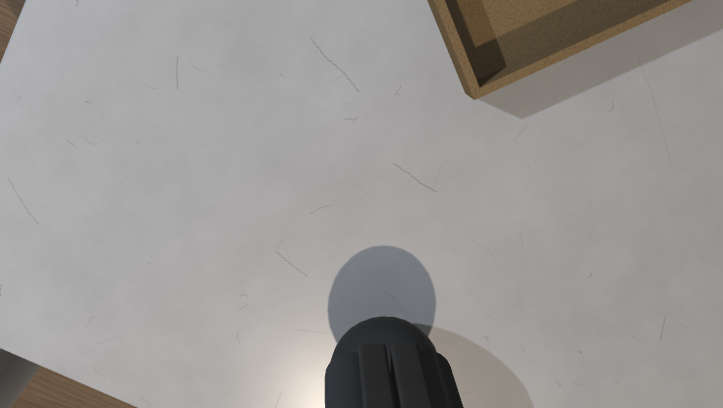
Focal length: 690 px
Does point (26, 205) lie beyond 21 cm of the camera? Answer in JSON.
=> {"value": true}
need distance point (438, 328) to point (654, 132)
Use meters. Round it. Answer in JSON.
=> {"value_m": 0.18}
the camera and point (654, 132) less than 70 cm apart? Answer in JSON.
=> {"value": true}
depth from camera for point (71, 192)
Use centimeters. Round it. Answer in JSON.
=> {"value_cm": 40}
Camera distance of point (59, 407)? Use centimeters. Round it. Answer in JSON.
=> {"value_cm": 140}
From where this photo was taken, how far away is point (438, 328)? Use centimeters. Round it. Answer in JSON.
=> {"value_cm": 44}
